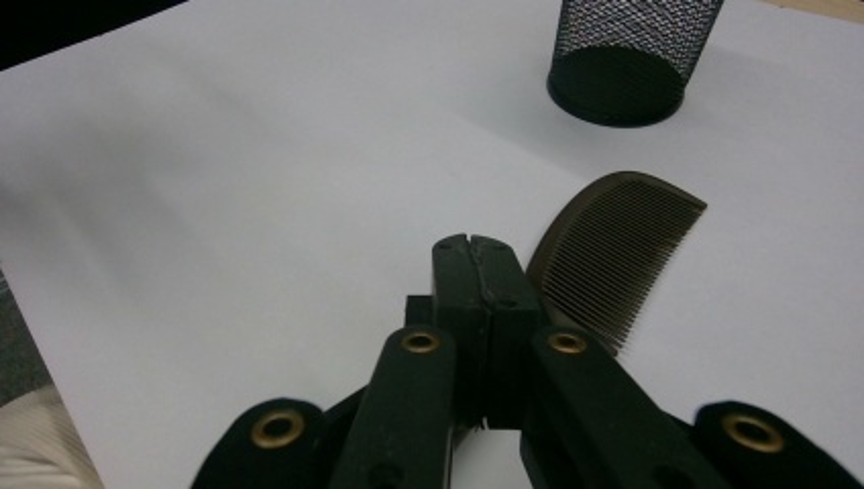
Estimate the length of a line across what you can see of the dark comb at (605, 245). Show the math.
True size: about 5.1 cm
Endpoints: (557, 216), (656, 277)
Apparent size = sqrt((656 - 557)^2 + (277 - 216)^2) = 116 px
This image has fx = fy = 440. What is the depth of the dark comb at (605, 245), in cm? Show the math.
Distance from the camera = focal length * true size / apparent size = 440 * 5.1 / 116 = 19.3 cm
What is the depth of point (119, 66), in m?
0.339
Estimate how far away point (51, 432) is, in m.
0.177
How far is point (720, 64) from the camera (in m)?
0.292
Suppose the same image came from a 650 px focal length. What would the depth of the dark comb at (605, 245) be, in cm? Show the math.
Distance from the camera = focal length * true size / apparent size = 650 * 5.1 / 116 = 28.6 cm
